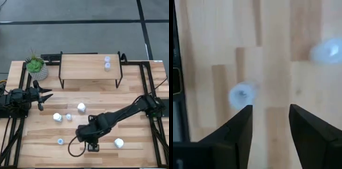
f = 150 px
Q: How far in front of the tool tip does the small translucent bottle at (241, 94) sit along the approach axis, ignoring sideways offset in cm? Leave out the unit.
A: 13.1
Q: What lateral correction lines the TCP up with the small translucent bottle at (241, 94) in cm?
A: left 3.4
